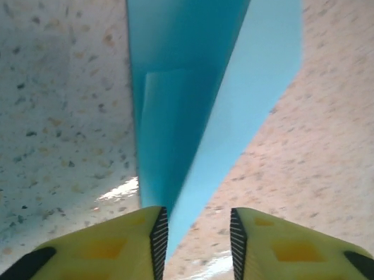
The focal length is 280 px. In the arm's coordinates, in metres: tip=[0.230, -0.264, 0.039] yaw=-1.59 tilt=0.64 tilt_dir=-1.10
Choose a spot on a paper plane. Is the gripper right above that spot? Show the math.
Paper plane: pixel (202, 77)
Going straight down, the gripper lands at: (159, 186)
Error right in the picture ≈ 0.022 m
Error up in the picture ≈ 0.046 m
Picture right, in the arm's axes = (cos(yaw), sin(yaw)) = (cos(-1.59), sin(-1.59)) = (-0.019, -1.000)
Picture up, in the arm's axes = (-sin(yaw), cos(yaw)) = (1.000, -0.019)
Move = error right × picture right + error up × picture up = 0.022 × (-0.019, -1.000) + 0.046 × (1.000, -0.019) = (0.046, -0.023) m
Target = tip + move = (0.230, -0.264) + (0.046, -0.023) = (0.276, -0.287) m
Distance to move = √(0.046² + (-0.023)²) = 0.051 m
Lined up (within 0.02 m)? 0.051 ≥ 0.02, so no
